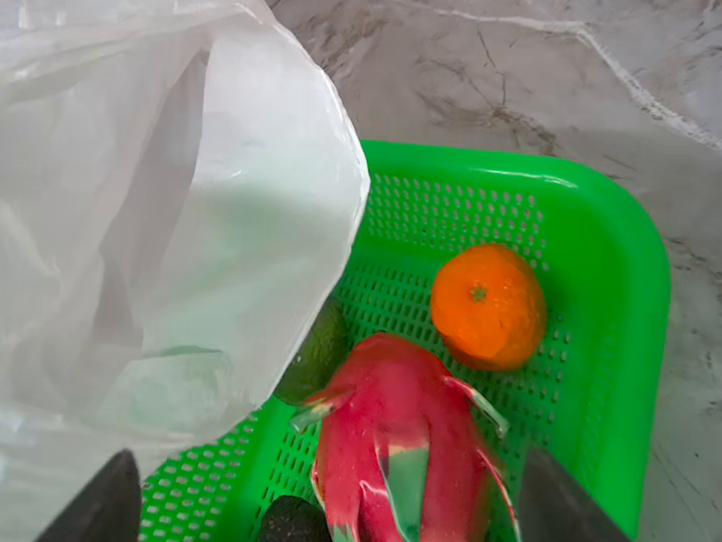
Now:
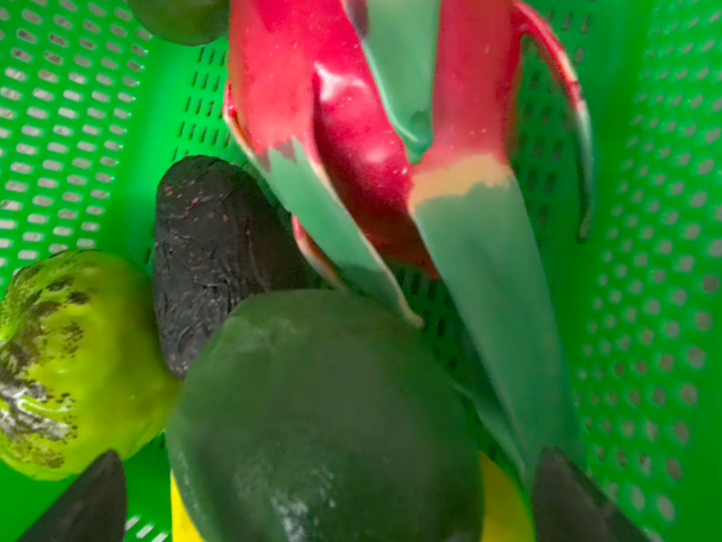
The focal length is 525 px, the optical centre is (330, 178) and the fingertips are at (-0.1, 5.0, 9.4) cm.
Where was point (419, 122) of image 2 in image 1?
[411, 531]
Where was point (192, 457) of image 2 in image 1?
out of view
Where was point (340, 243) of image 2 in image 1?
out of view
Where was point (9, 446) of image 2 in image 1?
out of view
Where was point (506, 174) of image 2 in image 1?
out of view
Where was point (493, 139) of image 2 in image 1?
[459, 539]
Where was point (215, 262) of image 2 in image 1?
out of view
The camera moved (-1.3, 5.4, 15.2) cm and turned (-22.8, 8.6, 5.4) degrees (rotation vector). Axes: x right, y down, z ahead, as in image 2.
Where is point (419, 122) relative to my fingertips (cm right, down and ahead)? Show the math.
In image 1: (411, 531)
Lens distortion: small, but non-square pixels can throw off triangulation
Estimated depth ≈ 11.8 cm
Right of the camera = (x - centre x) · depth / focal length = (419 - 330) · 11.8 / 525 = 2.0 cm
Down from the camera = (y - centre y) · depth / focal length = (122 - 178) · 11.8 / 525 = -1.3 cm
Offset = (right, down, depth) - fingertips = (2.0, -1.3, 11.8) - (-0.1, 5.0, 9.4) = (2.1, -6.3, 2.4) cm
Is that point where the fingertips would close? no
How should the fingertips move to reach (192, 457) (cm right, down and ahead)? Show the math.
In image 1: out of view, so can't triangulate
Estimated depth ≈ 10.7 cm
Right of the camera ≈ -2.8 cm
Down from the camera ≈ 5.3 cm
Offset = (right, down, depth) - fingertips = (-2.8, 5.3, 10.7) - (-0.1, 5.0, 9.4) = (-2.7, 0.3, 1.3) cm
Is that point where the fingertips would close? maybe
